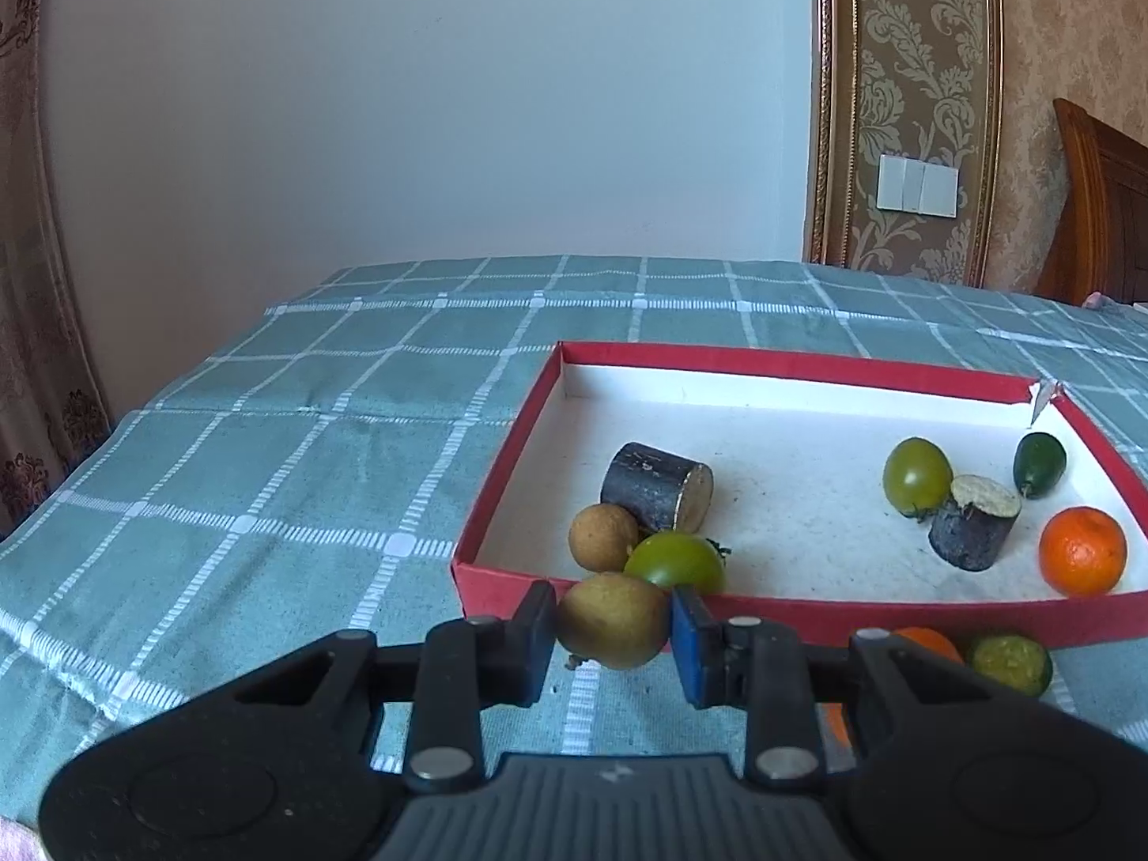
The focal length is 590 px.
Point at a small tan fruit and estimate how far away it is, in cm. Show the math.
Pixel: (603, 534)
Edges: (584, 567), (619, 506)
Span in pixels = √((619 − 584)² + (567 − 506)²) = 70 px
Physical span ≈ 2.6 cm
Depth = focal length × physical span ÷ span in pixels = 590 × 2.6 ÷ 70 = 21.9 cm
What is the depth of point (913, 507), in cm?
24.0
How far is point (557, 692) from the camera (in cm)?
18.0
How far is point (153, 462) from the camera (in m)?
0.292
